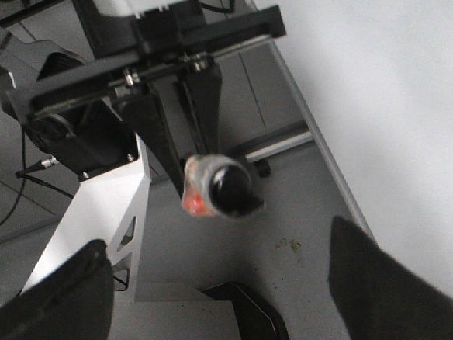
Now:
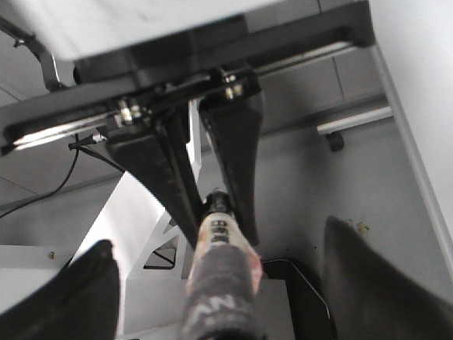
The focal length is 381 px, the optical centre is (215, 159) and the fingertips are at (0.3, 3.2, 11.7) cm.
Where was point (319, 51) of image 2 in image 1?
[252, 41]
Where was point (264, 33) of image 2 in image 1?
[217, 24]
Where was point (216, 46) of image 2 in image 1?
[189, 32]
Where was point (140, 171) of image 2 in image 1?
[139, 125]
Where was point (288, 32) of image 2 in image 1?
[233, 24]
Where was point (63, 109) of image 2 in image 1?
[80, 81]
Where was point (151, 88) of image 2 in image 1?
[146, 61]
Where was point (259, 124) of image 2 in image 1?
[220, 89]
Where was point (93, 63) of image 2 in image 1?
[106, 42]
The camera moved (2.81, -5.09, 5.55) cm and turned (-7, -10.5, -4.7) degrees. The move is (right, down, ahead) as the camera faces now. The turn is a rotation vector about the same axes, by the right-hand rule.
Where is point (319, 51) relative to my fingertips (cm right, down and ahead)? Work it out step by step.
Match in image 1: (252, 41)
Lens distortion: small
Without the rotation = (252, 41) rotated by (7, 10.5, 4.7) degrees = (341, -11)
Parallax in y = -11 - 51 = -62 px
Pixels from centre = -11 - 159 = -170 px
Depth = (focal length * move down - pixels from centre * move ahead) / parallax = (381 * (-5.09) - (-170) * 5.55) / (-62) = (-1939.29 - (-943.5)) / (-62) = -995.79 / (-62) = 16.1 cm
Right of the camera = (x - centre x) * depth / focal length = (319 - 215) * 16.1 / 381 = 4.4 cm
Down from the camera = (y - centre y) * depth / focal length = (51 - 159) * 16.1 / 381 = -4.6 cm
From the fingertips = (right, down, depth) - fingertips = (4.4, -4.6, 16.1) - (0.3, 3.2, 11.7) = (4.1, -7.8, 4.4) cm
Would closing now pinch that exact spot? no
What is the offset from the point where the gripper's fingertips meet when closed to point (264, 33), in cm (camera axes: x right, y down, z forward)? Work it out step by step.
Match in image 1: (217, 24)
Lens distortion: small
Without the rotation = (217, 24) rotated by (7, 10.5, 4.7) degrees = (304, -31)
Parallax in y = -31 - 33 = -64 px
Pixels from centre = -31 - 159 = -190 px
Depth = (focal length * move down - pixels from centre * move ahead) / parallax = (381 * (-5.09) - (-190) * 5.55) / (-64) = (-1939.29 - (-1054.5)) / (-64) = -884.79 / (-64) = 13.8 cm
Right of the camera = (x - centre x) * depth / focal length = (264 - 215) * 13.8 / 381 = 1.8 cm
Down from the camera = (y - centre y) * depth / focal length = (33 - 159) * 13.8 / 381 = -4.6 cm
From the fingertips = (right, down, depth) - fingertips = (1.8, -4.6, 13.8) - (0.3, 3.2, 11.7) = (1.5, -7.8, 2.1) cm
Would closing now pinch that exact spot? no
